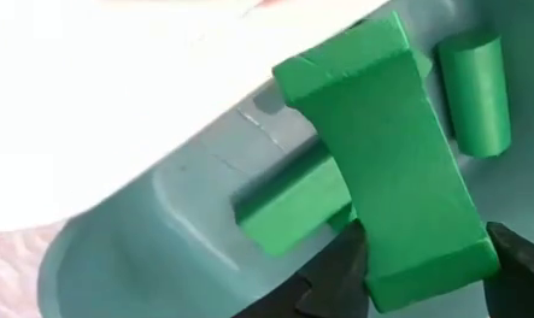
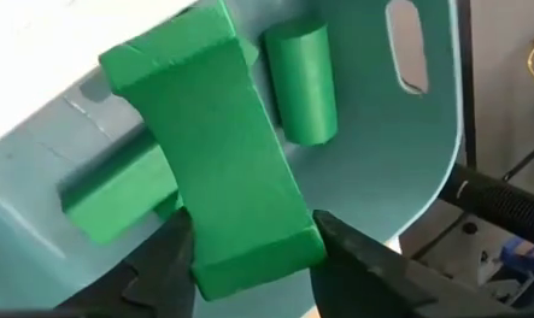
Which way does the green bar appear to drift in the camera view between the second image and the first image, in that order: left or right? Right.
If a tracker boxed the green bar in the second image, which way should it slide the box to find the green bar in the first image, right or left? Right.
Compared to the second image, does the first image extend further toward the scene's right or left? Left.
